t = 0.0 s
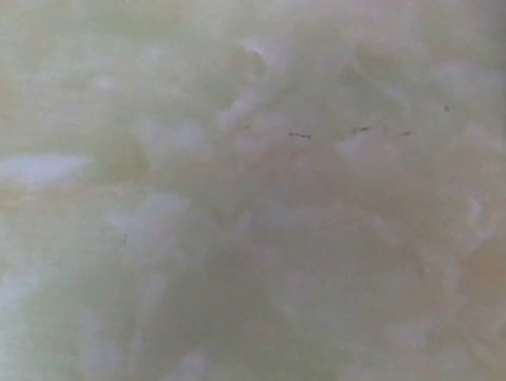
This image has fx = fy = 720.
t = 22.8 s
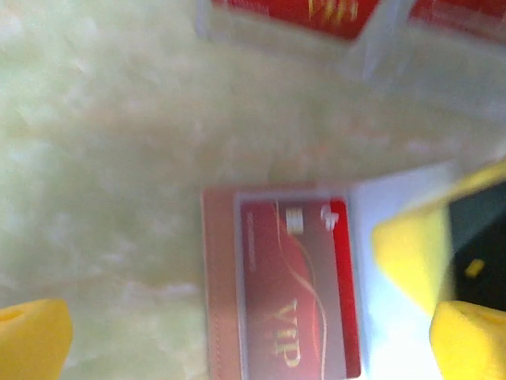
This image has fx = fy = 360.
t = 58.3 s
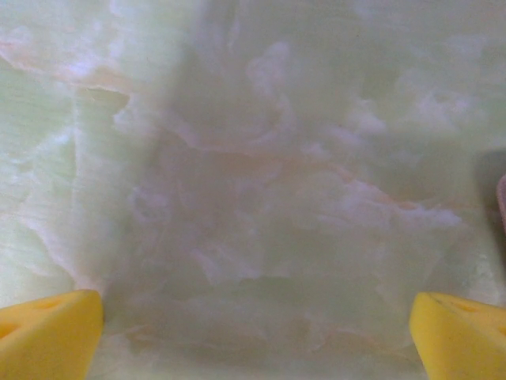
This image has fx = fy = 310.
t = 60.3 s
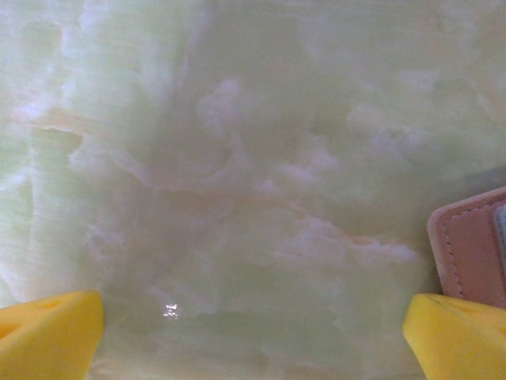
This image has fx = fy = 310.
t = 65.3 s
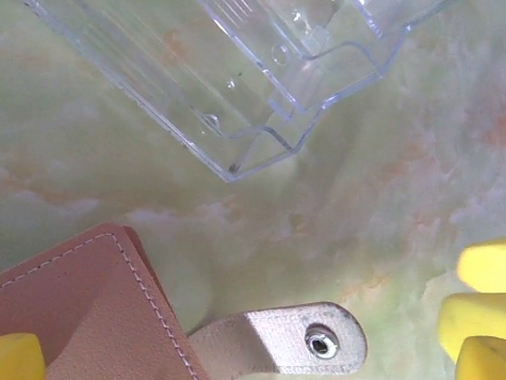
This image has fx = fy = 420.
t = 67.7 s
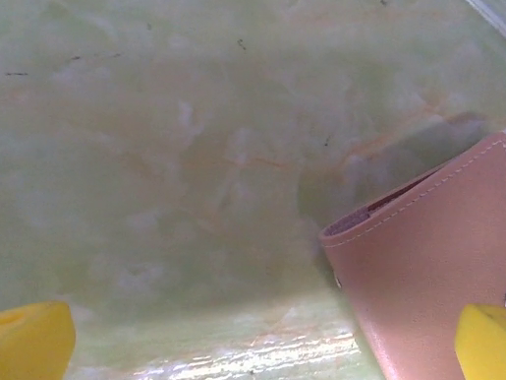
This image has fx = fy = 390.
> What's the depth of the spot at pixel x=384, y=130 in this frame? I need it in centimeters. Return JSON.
{"result_cm": 13.4}
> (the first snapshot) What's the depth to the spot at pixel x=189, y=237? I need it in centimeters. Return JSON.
{"result_cm": 17.5}
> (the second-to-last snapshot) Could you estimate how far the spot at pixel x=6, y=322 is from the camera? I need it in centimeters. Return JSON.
{"result_cm": 9.2}
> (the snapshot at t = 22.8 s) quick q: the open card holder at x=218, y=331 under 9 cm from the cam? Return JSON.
{"result": false}
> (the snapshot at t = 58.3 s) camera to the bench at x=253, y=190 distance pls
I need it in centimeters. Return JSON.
{"result_cm": 9.1}
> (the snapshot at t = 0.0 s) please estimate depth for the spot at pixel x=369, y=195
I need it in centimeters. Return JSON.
{"result_cm": 18.1}
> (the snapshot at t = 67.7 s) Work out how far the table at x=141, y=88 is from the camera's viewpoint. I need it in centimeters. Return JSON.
{"result_cm": 11.9}
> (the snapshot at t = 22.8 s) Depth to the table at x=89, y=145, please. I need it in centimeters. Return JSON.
{"result_cm": 17.9}
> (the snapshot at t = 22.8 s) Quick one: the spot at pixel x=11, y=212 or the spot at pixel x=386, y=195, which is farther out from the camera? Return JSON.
{"result": "spot at pixel x=386, y=195"}
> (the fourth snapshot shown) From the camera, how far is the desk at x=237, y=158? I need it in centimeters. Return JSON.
{"result_cm": 8.9}
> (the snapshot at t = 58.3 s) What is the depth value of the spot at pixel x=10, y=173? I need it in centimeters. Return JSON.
{"result_cm": 9.2}
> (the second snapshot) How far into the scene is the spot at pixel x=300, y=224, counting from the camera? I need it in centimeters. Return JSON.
{"result_cm": 18.3}
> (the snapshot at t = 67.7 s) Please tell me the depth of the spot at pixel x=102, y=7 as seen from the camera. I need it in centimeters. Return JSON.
{"result_cm": 11.5}
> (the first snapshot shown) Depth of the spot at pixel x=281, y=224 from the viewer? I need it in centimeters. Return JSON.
{"result_cm": 17.8}
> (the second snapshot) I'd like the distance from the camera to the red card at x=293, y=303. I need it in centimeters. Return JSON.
{"result_cm": 17.8}
